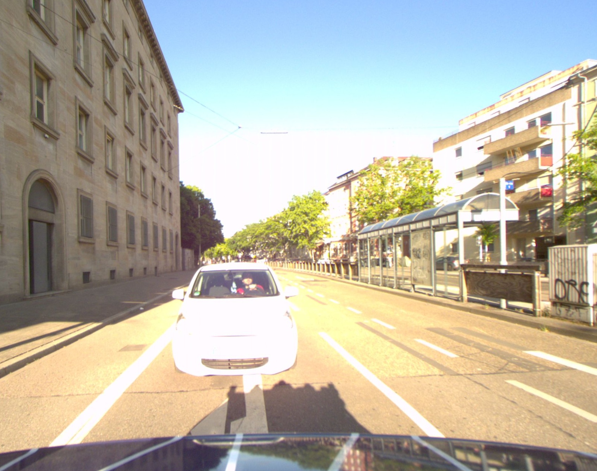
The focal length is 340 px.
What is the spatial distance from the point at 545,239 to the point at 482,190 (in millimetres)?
7523

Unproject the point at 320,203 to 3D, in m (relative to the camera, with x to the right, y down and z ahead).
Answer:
(3.43, -5.90, 67.44)

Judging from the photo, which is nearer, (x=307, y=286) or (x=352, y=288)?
(x=352, y=288)

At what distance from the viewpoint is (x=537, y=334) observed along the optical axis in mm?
7220

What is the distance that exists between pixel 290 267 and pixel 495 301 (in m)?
32.2

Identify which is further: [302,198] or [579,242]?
[302,198]

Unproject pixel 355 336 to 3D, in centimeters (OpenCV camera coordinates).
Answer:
(109, 210, 721)

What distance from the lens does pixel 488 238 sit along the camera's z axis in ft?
117

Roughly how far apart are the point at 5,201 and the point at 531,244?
134ft

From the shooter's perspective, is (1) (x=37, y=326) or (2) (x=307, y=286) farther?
(2) (x=307, y=286)

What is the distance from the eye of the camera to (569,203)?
94.3 ft

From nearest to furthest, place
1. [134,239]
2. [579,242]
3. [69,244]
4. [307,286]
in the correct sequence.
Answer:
[69,244]
[307,286]
[134,239]
[579,242]

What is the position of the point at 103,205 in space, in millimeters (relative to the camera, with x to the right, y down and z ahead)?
(-10565, -1620, 16958)

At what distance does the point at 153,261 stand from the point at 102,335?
20940 millimetres

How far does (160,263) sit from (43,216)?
1768cm

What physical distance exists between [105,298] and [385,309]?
10667 mm

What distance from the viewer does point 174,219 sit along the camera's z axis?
118ft

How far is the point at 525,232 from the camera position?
116 ft

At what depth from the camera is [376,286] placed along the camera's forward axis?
17239 millimetres

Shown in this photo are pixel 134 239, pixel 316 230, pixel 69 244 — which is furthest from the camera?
pixel 316 230

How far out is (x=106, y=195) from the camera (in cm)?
1754

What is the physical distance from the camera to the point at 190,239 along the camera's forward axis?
5067cm

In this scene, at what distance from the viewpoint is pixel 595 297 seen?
6.90 metres
